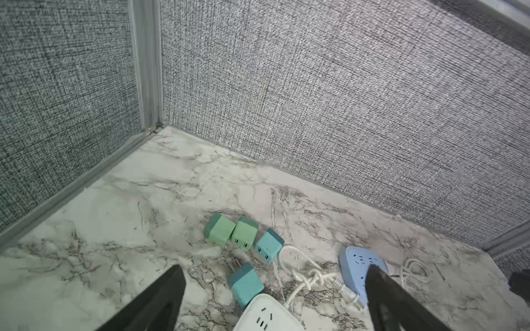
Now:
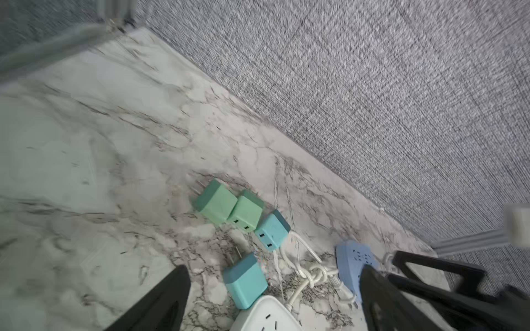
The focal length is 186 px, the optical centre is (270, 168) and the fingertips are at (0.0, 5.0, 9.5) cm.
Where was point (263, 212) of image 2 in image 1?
[258, 231]
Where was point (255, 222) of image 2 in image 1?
[251, 239]
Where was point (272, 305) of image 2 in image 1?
[267, 301]
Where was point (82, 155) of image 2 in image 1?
[133, 212]
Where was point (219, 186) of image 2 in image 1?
[220, 217]
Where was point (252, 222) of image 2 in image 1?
[249, 240]
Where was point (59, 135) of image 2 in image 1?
[121, 203]
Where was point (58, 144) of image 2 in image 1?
[120, 208]
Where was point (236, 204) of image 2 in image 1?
[235, 228]
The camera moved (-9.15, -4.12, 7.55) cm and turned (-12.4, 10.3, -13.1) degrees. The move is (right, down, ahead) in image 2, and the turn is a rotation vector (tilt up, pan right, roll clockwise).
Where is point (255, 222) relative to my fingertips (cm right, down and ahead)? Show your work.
Same point in image 1: (251, 239)
Lens distortion: small
Corrected for the turn = (251, 239) rotated by (12.4, -10.3, 13.1) degrees = (207, 188)
Disparity in x = 207 - 255 = -48 px
Pixels from centre = 207 - 270 = -63 px
Depth = (focal length × move right - pixels from centre × move ahead) / disparity = (186 × (-9.15) - (-63) × 7.55) / (-48) = (-1701.9 - (-475.65)) / (-48) = -1226.25 / (-48) = 25.5 cm
Right of the camera ≈ -2.1 cm
Down from the camera ≈ 6.9 cm
Offset = (right, down, depth) - fingertips = (-2.1, 6.9, 25.5) - (0.0, 5.0, 9.5) = (-2.1, 1.9, 16.0) cm
Between the fingers? no
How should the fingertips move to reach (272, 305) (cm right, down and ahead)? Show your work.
Same point in image 1: (267, 301)
Lens distortion: small
Corrected for the turn = (267, 301) rotated by (12.4, -10.3, 13.1) degrees = (212, 244)
Disparity in y = 244 - 305 = -61 px
Pixels from centre = 244 - 168 = 76 px
Depth = (focal length × move down - pixels from centre × move ahead) / disparity = (186 × (-4.12) - 76 × 7.55) / (-61) = (-766.32 - 573.8) / (-61) = -1340.12 / (-61) = 22.0 cm
Right of the camera ≈ 0.2 cm
Down from the camera ≈ 15.2 cm
Offset = (right, down, depth) - fingertips = (0.2, 15.2, 22.0) - (0.0, 5.0, 9.5) = (0.2, 10.2, 12.5) cm
Between the fingers? no
